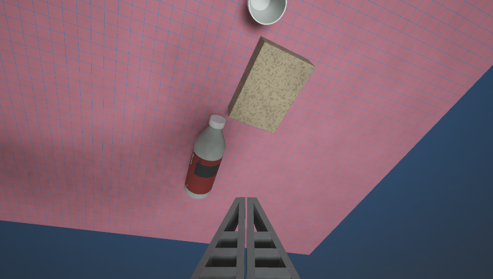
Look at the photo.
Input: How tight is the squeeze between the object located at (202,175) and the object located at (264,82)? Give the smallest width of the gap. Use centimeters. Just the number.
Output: 1.5
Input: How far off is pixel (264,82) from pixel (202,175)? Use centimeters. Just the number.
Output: 22.9
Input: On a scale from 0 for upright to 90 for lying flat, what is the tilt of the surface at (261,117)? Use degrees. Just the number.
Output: 90
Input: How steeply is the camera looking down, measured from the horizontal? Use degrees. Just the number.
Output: 54
